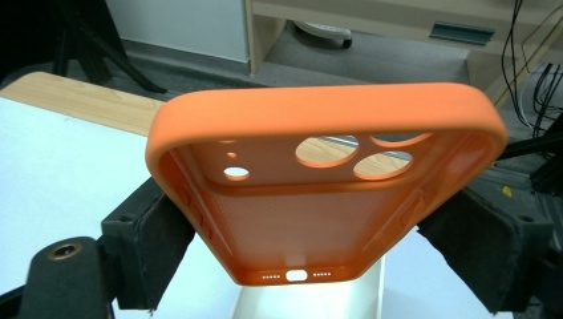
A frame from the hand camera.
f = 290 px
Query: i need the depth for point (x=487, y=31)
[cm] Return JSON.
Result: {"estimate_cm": 107.1}
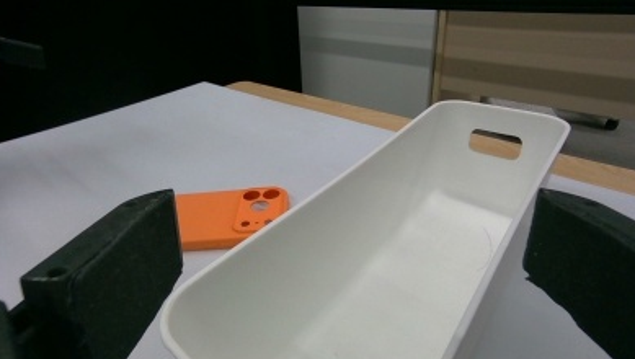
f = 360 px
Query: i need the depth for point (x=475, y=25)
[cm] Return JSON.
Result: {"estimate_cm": 130.2}
